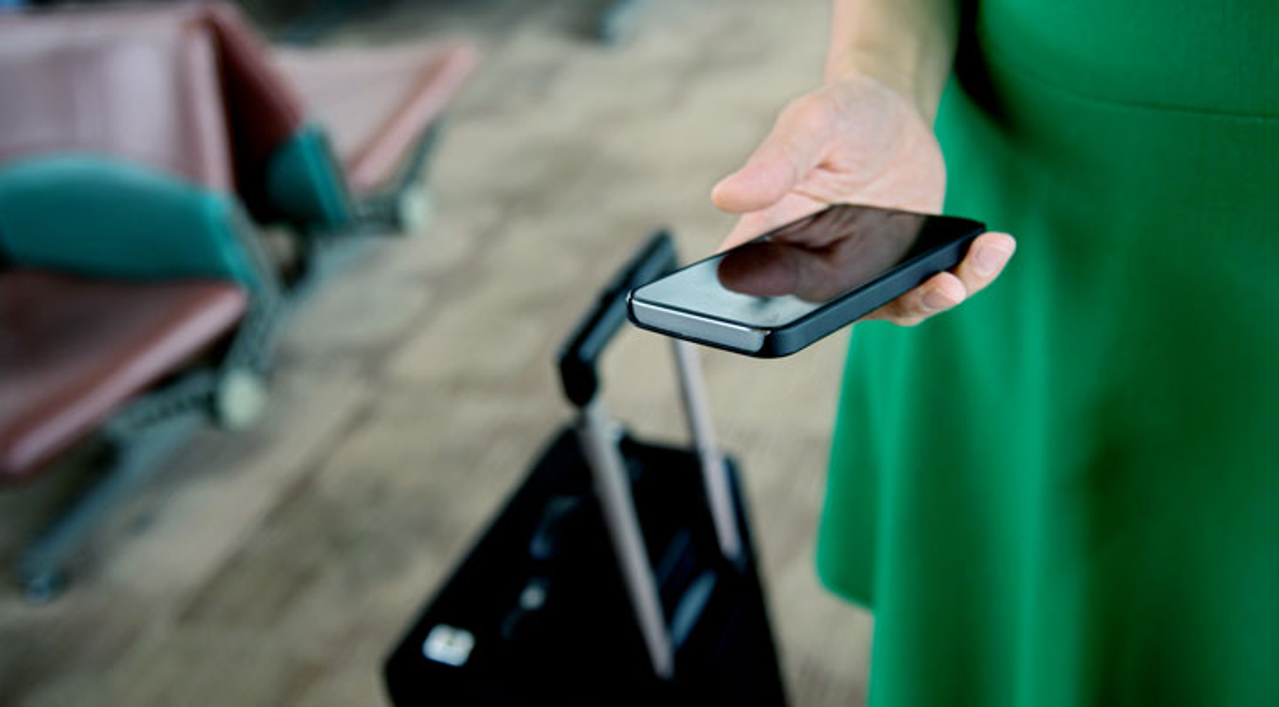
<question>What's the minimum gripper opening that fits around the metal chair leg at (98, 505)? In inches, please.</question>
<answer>1.8 inches.</answer>
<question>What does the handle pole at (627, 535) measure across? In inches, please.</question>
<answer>0.9 inches.</answer>
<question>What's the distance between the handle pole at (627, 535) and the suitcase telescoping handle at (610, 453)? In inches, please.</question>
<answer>3.3 inches.</answer>
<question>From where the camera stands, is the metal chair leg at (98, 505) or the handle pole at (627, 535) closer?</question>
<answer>The handle pole.</answer>
